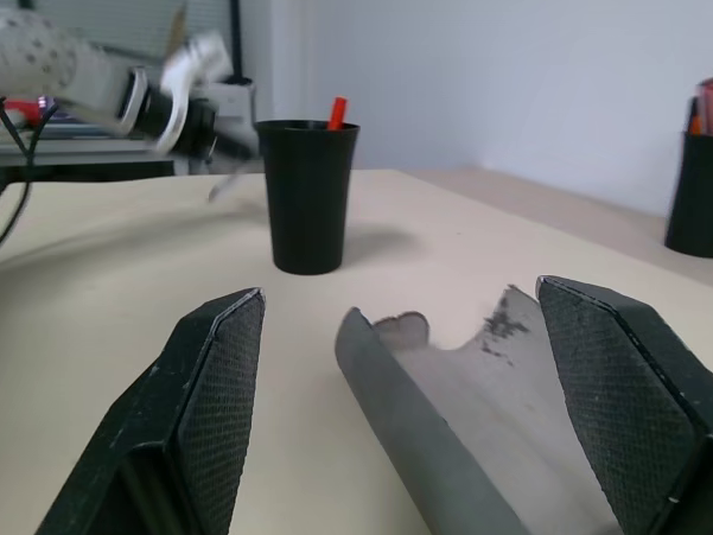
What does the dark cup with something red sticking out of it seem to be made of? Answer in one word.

Plastic

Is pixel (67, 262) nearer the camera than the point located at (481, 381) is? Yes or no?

no

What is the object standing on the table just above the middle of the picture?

A black cup

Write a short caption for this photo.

Gripper view across a pale tabletop

